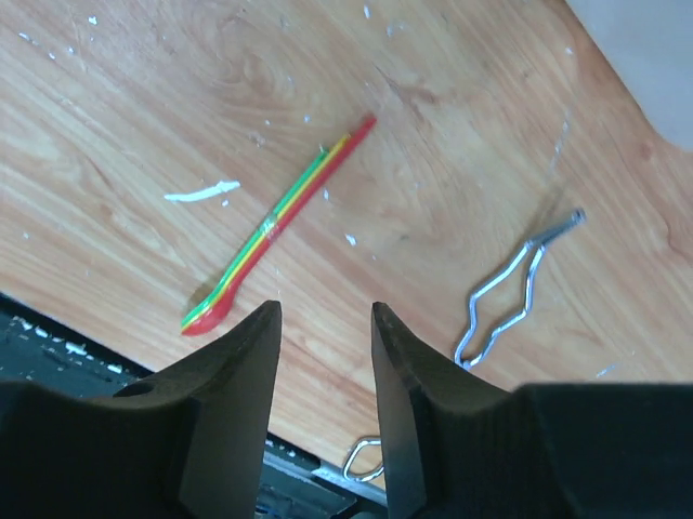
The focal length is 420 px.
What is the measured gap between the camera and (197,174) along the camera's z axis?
0.183 m

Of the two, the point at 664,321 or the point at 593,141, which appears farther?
the point at 664,321

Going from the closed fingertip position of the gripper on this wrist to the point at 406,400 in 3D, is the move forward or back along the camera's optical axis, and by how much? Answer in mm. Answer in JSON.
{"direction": "back", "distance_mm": 78}

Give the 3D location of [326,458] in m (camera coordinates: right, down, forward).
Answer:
(-0.012, 0.142, 0.293)

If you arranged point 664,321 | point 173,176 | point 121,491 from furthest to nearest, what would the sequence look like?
point 664,321 > point 173,176 > point 121,491

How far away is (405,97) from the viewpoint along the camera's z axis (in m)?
0.172

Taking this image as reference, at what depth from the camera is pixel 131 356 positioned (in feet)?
0.767

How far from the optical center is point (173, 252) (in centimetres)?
20.2

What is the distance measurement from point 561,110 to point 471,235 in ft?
0.219

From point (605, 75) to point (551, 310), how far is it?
12.4 centimetres

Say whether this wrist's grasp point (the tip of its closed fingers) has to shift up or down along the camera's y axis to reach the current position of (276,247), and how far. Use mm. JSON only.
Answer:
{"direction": "up", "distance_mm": 24}

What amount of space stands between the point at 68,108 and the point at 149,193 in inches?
1.72

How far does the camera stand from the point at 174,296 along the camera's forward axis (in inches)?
8.48

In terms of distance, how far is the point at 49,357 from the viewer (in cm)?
23.1

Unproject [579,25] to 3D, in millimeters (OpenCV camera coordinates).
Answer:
(92, -90, 162)

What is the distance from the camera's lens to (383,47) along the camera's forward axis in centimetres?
16.2

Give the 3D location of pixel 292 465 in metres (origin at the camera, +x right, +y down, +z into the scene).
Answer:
(-0.035, 0.147, 0.295)

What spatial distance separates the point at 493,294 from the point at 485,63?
0.118 m

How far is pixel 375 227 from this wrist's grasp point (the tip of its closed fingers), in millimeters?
67

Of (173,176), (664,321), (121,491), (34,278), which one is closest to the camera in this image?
(121,491)

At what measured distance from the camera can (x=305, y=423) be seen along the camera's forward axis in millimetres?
272

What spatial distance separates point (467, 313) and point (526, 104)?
0.365 feet

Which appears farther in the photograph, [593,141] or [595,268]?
[595,268]

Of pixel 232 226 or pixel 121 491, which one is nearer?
pixel 121 491

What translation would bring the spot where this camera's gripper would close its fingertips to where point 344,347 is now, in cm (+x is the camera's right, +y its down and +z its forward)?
(0.7, 3.2, 9.2)

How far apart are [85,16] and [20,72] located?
35mm

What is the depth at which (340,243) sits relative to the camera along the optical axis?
0.205 metres
